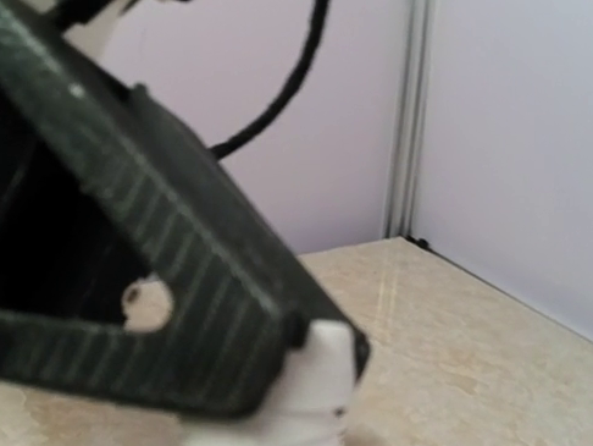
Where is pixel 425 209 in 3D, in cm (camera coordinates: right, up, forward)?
(20.1, 2.1, 96.5)

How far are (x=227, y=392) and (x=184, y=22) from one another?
0.710 meters

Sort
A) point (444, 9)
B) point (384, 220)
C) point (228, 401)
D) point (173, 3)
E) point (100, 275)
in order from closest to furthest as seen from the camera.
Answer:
1. point (228, 401)
2. point (100, 275)
3. point (173, 3)
4. point (444, 9)
5. point (384, 220)

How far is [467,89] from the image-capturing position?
85.1 cm

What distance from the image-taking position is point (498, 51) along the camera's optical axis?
792 millimetres

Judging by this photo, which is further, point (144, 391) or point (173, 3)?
point (173, 3)

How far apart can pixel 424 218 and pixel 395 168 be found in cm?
9.0

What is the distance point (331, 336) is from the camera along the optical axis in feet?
0.268

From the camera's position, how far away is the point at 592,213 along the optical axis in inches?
27.72

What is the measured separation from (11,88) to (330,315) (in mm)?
60

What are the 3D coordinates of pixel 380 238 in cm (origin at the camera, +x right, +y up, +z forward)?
(13.7, -2.6, 101.9)

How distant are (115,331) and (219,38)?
0.719 meters

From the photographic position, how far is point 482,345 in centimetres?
67.0

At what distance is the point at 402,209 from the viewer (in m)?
0.989

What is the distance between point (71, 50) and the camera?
0.098 m

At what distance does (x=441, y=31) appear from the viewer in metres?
0.877

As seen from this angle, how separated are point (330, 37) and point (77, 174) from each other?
79.8 cm

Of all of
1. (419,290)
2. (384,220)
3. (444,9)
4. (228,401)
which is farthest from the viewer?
(384,220)

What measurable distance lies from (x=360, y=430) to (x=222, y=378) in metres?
0.484

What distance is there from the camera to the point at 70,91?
8.3 centimetres

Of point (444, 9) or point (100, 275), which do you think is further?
point (444, 9)

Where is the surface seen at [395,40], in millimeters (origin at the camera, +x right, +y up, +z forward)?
(149, 268, 899)

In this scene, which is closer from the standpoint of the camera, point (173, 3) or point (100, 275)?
point (100, 275)
